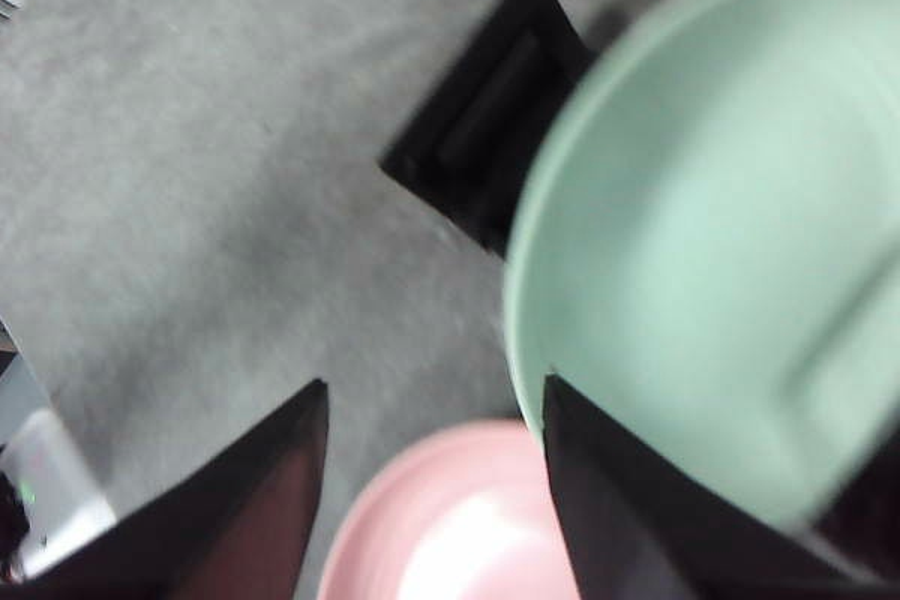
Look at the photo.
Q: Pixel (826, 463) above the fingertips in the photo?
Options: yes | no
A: no
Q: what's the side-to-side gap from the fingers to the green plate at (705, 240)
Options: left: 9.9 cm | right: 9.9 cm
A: right: 9.9 cm
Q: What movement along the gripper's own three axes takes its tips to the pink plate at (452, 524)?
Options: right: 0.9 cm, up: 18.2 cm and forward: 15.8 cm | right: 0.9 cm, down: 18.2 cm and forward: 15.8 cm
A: right: 0.9 cm, down: 18.2 cm and forward: 15.8 cm
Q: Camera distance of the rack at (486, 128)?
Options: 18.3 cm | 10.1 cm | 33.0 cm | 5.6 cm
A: 33.0 cm
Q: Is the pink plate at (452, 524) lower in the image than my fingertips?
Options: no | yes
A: yes
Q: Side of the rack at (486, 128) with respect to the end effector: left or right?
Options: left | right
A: right
